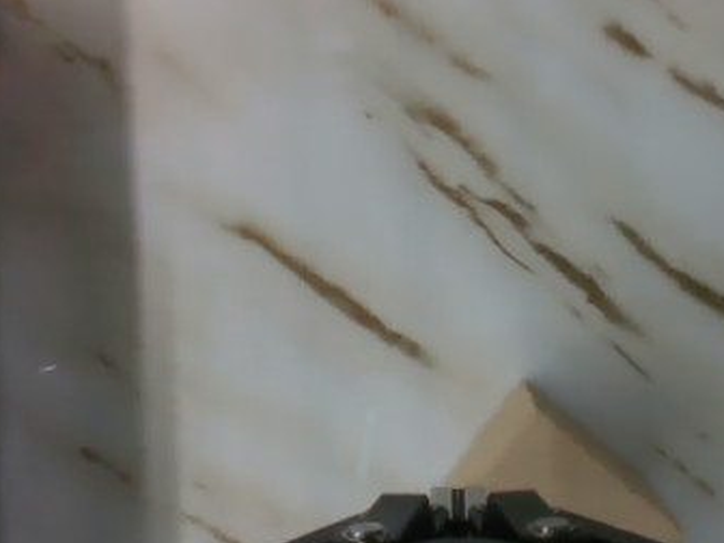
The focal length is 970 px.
Q: Please report the distance between the lens and the surface at (488, 203).
A: The scene depth at the surface at (488, 203) is 35.1 centimetres.
Q: How far does the camera sit from the surface at (537, 285)?
A: The range from the camera to the surface at (537, 285) is 35.1 centimetres.
Q: Estimate the distance from the camera to the surface at (44, 143).
A: In camera coordinates, the surface at (44, 143) has a depth of 36.7 centimetres.
Q: How far is the surface at (67, 464) from me, looking through this camera?
A: From where the picture was taken, the surface at (67, 464) is about 37.1 centimetres away.
